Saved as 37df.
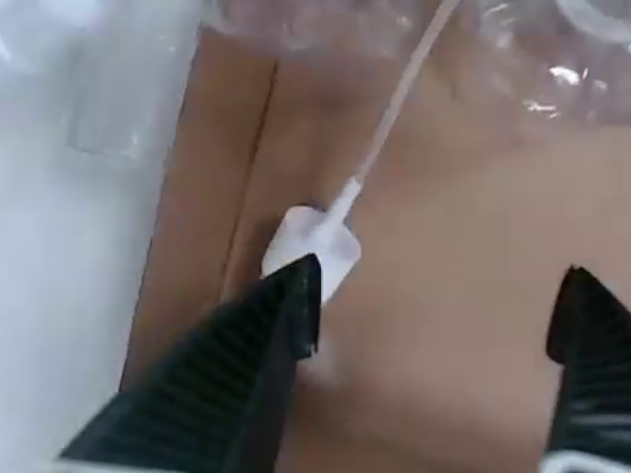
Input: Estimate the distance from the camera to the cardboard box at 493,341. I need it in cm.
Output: 18.6 cm
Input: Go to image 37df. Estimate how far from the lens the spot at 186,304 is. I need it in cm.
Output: 18.0 cm
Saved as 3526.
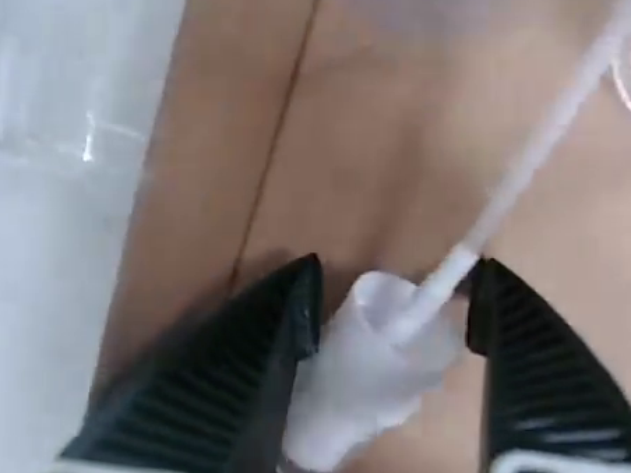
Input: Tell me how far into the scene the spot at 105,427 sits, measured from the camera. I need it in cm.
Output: 9.2 cm
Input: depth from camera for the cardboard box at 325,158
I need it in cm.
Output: 13.3 cm
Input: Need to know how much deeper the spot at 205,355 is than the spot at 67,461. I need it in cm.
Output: 2.1 cm
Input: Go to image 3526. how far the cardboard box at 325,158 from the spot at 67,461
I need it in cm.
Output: 7.4 cm
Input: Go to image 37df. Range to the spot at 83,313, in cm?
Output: 21.9 cm
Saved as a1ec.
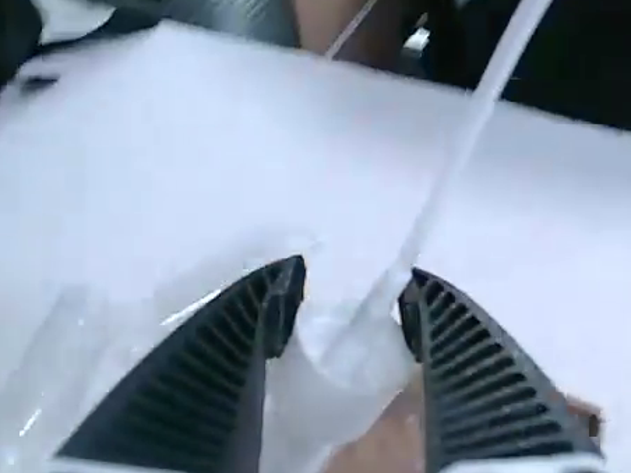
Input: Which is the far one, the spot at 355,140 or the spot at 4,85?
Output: the spot at 4,85
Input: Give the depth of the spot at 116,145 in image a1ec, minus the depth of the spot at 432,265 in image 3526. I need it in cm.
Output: 45.7 cm
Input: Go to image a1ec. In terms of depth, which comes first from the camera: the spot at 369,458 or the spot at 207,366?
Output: the spot at 207,366
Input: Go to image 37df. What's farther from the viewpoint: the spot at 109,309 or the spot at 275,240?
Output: the spot at 109,309
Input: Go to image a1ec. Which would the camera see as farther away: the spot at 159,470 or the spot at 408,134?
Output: the spot at 408,134
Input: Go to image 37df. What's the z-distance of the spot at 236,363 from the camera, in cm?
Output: 10.6 cm
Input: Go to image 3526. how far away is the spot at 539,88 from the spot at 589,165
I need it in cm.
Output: 1.8 cm
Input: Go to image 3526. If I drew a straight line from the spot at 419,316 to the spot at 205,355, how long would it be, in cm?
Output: 4.1 cm
